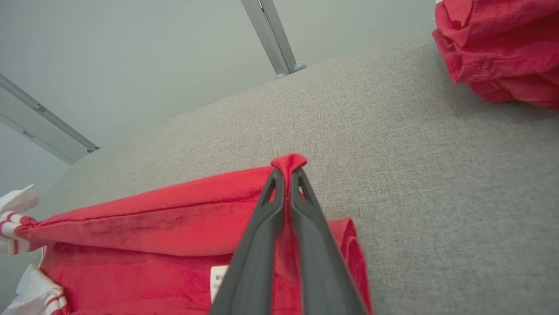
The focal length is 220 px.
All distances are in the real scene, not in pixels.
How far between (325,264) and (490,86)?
16.7 centimetres

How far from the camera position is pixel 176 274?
6.67 inches

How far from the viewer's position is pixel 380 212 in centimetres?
14.1

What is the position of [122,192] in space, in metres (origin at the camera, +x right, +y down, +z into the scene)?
(-0.223, 0.051, 0.300)

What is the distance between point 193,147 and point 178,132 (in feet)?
0.286

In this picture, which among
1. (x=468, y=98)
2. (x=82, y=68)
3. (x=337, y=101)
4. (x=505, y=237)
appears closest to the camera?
(x=505, y=237)

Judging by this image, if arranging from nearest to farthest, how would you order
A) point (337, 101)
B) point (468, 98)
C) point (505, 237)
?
point (505, 237) → point (468, 98) → point (337, 101)

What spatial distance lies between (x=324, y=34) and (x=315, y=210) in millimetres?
601

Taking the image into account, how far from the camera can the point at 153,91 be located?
2.376ft

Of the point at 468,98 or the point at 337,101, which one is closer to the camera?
the point at 468,98

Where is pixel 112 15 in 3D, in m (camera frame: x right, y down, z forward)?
(-0.451, -0.381, 0.555)

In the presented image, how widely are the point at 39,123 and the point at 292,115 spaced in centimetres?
114.8

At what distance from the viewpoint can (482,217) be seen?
0.117 m

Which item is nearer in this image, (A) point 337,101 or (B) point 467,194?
(B) point 467,194

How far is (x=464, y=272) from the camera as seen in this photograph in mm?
106

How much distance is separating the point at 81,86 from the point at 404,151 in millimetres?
1009

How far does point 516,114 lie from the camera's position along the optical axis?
0.467 ft

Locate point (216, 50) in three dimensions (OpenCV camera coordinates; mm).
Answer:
(-178, -300, 610)

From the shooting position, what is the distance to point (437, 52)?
0.723 feet

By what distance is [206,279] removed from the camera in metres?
0.156

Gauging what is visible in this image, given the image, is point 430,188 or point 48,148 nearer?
point 430,188

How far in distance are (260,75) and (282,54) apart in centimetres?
9.2

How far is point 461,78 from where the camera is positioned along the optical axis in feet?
0.441
